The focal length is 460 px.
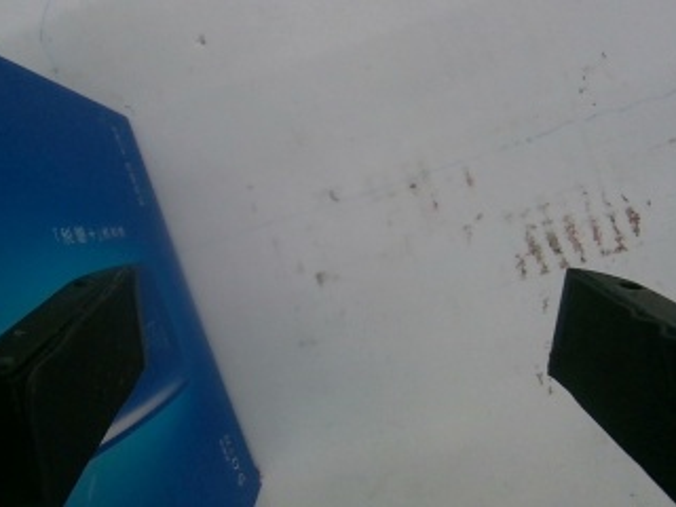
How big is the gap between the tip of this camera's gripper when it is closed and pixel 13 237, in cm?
10.8

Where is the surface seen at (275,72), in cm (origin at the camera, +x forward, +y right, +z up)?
(26.7, -3.7, 10.6)

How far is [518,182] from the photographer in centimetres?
27.3

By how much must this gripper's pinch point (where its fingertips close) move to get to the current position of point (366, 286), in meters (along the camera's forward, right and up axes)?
(0.166, 0.016, -0.012)

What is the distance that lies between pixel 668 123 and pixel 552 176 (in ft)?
0.221

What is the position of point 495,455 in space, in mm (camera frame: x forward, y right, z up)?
(292, 97, -125)

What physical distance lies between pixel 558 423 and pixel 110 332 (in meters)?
0.288

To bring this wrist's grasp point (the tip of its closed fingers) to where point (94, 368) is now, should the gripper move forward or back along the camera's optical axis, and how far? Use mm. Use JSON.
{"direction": "back", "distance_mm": 42}

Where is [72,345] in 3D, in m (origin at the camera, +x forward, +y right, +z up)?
(0.066, -0.040, -0.014)

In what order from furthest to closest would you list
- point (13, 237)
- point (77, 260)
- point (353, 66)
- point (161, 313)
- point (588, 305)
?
point (353, 66) > point (161, 313) > point (77, 260) > point (13, 237) > point (588, 305)

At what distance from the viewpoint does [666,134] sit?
0.886ft

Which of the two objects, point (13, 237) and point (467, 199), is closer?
point (13, 237)

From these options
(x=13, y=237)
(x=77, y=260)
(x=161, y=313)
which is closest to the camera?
(x=13, y=237)

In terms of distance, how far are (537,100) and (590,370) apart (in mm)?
222

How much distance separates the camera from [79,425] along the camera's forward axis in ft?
0.221

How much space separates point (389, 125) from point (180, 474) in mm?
212

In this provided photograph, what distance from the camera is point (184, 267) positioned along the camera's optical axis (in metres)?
0.279

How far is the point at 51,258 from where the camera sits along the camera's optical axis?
0.154 m

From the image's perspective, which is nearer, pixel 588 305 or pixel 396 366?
pixel 588 305

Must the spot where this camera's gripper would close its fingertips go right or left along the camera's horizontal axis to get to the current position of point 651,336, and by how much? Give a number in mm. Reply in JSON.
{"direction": "right", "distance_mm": 45}

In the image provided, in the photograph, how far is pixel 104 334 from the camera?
7.6 centimetres

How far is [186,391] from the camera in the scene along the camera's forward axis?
231 mm

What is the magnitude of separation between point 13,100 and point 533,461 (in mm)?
332

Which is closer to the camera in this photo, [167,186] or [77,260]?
[77,260]

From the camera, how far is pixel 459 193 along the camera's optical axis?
274 mm

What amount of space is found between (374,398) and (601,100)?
21.6 centimetres

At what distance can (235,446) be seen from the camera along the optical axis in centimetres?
27.1
